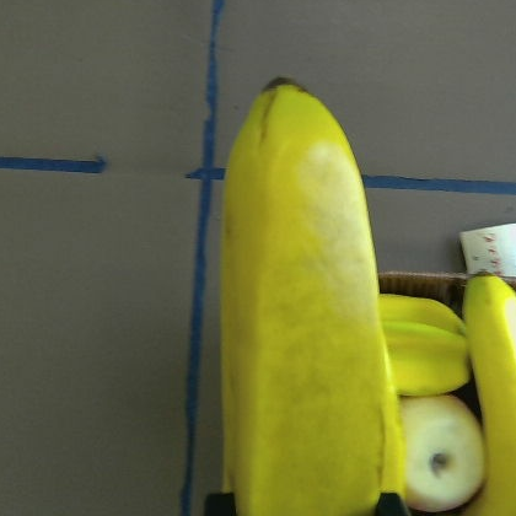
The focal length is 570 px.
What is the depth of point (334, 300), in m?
0.122
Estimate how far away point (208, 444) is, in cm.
45.1
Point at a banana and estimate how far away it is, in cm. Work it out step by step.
Position in the image: (311, 410)
Edges: (221, 298), (376, 296)
Apparent span = sqrt((376 - 221)^2 + (298 - 296)^2) = 155 px
Actual span: about 3.6 cm
Depth = focal length * actual span / apparent span = 570 * 3.6 / 155 = 13.2 cm
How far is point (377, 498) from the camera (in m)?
0.123
